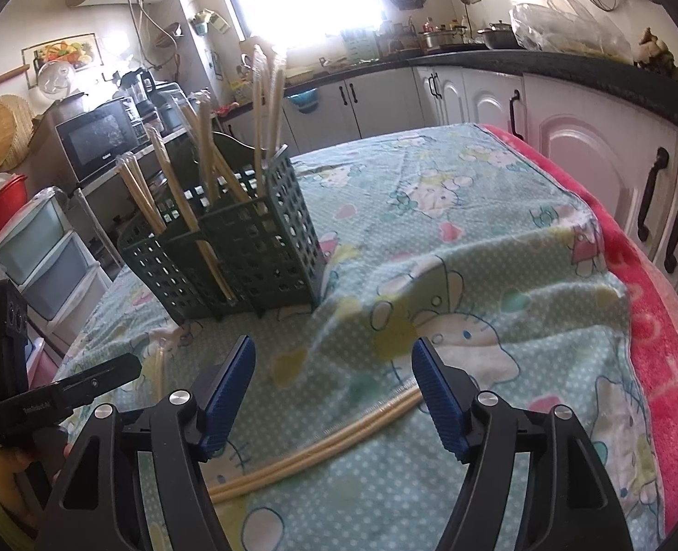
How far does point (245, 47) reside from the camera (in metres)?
1.60

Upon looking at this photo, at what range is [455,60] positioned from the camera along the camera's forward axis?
64.2cm

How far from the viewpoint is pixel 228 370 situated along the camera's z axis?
0.09 m

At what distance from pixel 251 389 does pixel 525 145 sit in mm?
527

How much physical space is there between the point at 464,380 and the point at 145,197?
0.33 meters

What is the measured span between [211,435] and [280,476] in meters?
0.10

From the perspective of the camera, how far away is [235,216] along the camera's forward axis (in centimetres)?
18.8

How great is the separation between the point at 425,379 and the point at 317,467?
94 mm

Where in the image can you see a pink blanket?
(658, 337)

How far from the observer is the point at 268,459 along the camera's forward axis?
147mm

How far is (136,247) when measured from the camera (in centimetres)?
21.2

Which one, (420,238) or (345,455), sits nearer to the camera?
(345,455)

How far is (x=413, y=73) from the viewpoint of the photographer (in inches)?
51.69

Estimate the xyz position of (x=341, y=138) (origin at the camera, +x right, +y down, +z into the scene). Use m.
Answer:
(0.020, -0.856, 1.630)

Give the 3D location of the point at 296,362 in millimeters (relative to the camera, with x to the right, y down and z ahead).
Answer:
(-31, 64, 200)

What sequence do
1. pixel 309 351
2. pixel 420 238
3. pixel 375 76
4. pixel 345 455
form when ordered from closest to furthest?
pixel 345 455 → pixel 309 351 → pixel 420 238 → pixel 375 76

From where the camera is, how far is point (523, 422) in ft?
0.21

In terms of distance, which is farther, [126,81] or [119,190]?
[119,190]
